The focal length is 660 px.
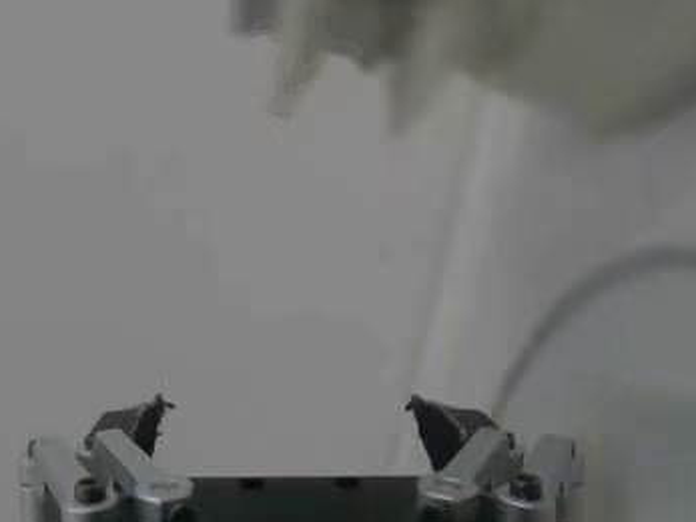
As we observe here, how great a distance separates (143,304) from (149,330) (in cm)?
2.4

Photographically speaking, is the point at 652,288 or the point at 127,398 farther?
the point at 127,398

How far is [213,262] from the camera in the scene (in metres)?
0.553

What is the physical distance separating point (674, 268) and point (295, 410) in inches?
15.34

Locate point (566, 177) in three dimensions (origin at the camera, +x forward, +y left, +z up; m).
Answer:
(0.353, -0.109, 0.042)

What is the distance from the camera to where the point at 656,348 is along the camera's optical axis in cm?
27.2

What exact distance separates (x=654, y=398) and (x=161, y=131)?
405 millimetres

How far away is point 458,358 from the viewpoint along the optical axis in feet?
1.436

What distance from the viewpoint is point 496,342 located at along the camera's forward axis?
0.391 meters

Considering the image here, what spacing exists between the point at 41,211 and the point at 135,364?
0.152 meters

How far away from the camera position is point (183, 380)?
0.565 metres

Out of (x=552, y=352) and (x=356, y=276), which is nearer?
(x=552, y=352)

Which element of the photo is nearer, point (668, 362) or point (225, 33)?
point (668, 362)

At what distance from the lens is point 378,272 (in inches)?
22.94

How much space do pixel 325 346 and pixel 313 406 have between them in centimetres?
5.8

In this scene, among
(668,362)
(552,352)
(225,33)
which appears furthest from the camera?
(225,33)

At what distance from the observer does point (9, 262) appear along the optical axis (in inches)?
20.12

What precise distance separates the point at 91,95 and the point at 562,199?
0.366m

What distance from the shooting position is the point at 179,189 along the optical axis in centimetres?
53.7

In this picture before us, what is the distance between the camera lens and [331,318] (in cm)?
58.3

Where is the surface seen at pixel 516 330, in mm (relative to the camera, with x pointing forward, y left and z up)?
(372, -89, -37)

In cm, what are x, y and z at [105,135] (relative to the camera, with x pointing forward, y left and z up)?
(51.6, 19.8, 10.2)

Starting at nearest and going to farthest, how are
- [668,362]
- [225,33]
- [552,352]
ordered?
[668,362] → [552,352] → [225,33]
